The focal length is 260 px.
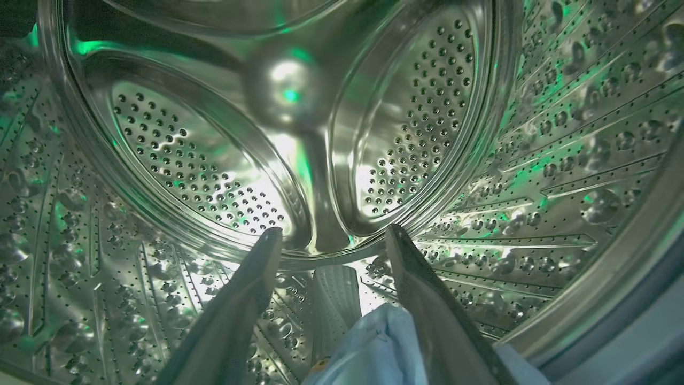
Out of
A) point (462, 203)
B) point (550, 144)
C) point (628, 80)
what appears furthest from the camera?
point (462, 203)

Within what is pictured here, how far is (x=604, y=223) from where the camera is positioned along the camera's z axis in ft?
0.623

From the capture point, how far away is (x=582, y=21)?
0.209 m

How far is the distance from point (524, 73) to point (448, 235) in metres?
0.203

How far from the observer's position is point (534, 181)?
261mm

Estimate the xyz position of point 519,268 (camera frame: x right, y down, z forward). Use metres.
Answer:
(0.166, 0.078, 0.241)

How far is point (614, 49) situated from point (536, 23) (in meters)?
0.087

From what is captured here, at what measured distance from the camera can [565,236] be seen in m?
0.214

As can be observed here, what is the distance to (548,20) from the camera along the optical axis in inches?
9.44

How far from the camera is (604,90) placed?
0.201 m

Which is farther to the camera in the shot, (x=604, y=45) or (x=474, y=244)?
(x=474, y=244)

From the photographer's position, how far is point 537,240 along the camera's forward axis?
0.780 ft

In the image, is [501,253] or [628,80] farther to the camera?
[501,253]

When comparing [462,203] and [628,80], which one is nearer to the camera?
[628,80]

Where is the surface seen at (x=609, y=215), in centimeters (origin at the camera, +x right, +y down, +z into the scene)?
(19.9, 2.3, 18.7)

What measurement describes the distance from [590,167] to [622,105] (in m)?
0.052

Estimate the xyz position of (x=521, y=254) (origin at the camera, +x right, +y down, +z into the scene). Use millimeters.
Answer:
(170, 66, 245)

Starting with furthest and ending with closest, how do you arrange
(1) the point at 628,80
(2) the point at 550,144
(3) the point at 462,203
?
(3) the point at 462,203 > (2) the point at 550,144 > (1) the point at 628,80

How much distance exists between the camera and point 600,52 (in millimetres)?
200

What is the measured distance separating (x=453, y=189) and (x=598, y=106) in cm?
17.7

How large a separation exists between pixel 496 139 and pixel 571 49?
0.378ft

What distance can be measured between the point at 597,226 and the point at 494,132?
15.8 centimetres

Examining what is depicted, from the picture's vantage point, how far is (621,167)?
18.8cm
